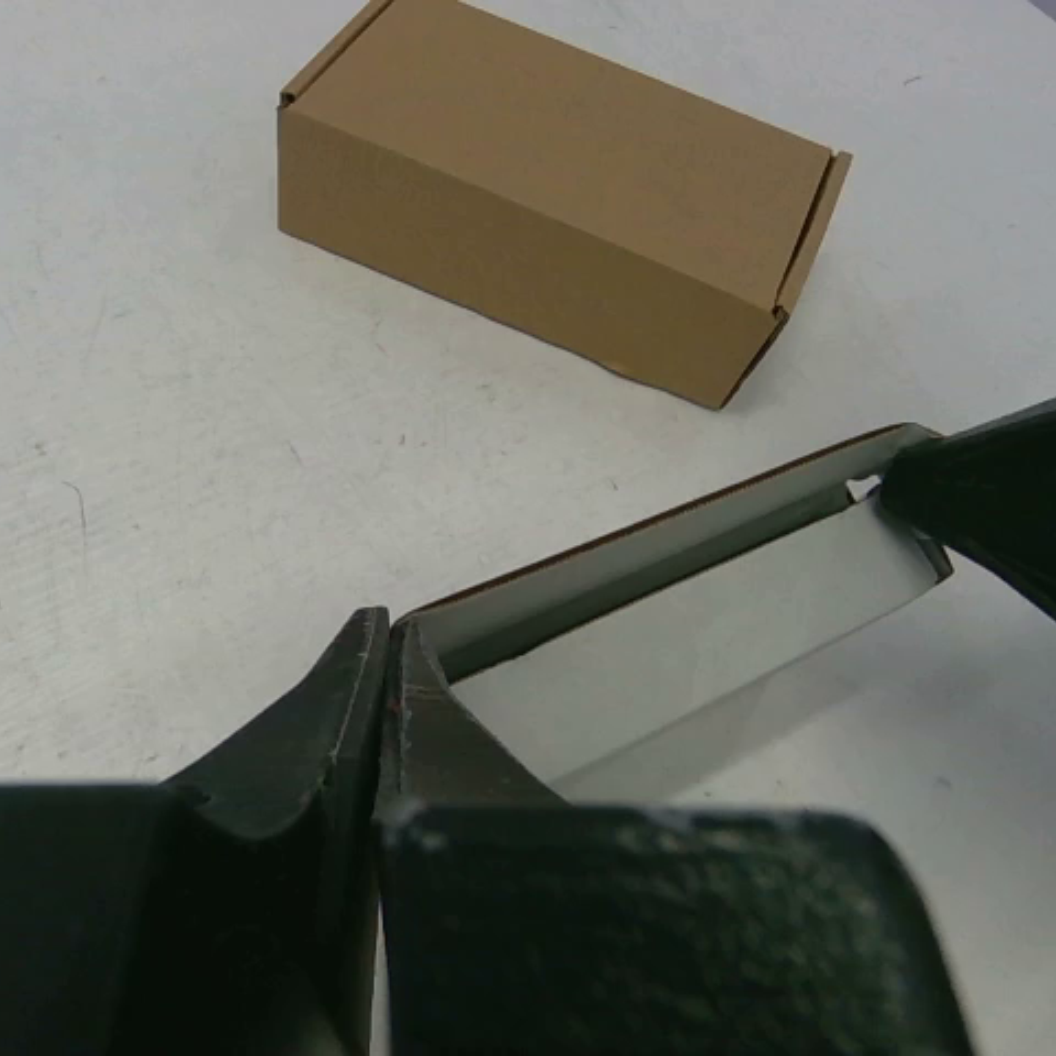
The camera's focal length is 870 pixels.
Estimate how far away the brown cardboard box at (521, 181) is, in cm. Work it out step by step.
Physical size: about 18.0 cm
Endpoints: (284, 88), (798, 289)
Size in the image = sqrt((798 - 284)^2 + (289 - 88)^2) = 552 px
Distance = focal length * physical size / size in the image = 870 * 18.0 / 552 = 28.4 cm
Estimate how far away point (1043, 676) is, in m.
0.270
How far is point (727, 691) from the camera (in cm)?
17.3
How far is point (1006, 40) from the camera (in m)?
0.446
